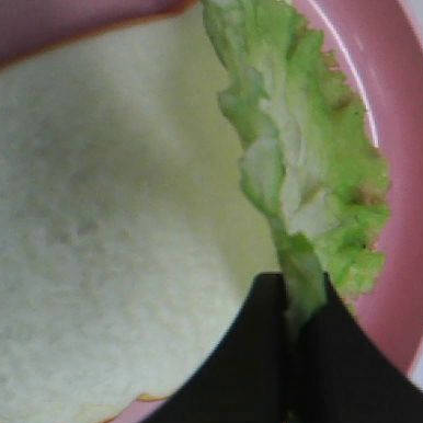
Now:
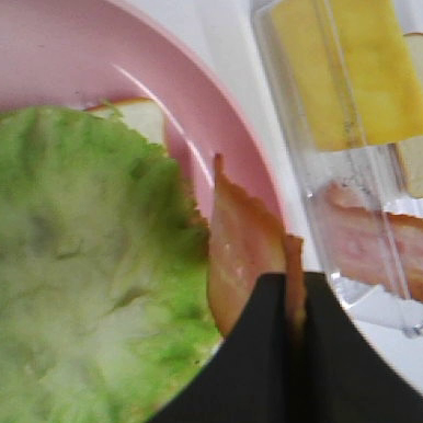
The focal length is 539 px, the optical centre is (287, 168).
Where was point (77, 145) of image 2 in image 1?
[196, 39]
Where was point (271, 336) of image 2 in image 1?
on the gripper
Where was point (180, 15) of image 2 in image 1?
out of view
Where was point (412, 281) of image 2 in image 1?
out of view
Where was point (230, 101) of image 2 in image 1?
out of view
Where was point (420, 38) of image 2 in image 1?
out of view
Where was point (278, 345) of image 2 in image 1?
on the gripper
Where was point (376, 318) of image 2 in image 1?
out of view
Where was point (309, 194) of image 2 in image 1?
out of view
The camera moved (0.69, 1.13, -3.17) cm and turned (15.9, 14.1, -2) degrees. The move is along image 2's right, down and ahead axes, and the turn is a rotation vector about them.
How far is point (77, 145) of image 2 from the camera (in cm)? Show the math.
Match in image 1: (196, 39)
Lens distortion: small
With the camera's turn undone = (196, 39) rotated by (-15.9, -14.1, 2) degrees = (57, 182)
Shift in y = 182 - 145 = 37 px
Pixels from centre = 182 - 168 = 14 px
Depth = (focal length * move down - pixels from centre * move ahead) / shift = (539 * 1.13 - 14 * (-3.17)) / 37 = (609.07 - (-44.38)) / 37 = 653.45 / 37 = 17.7 cm
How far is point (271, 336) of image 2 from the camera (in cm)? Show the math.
Match in image 1: it moves with the camera, so can't triangulate
Depth ≈ 8.9 cm
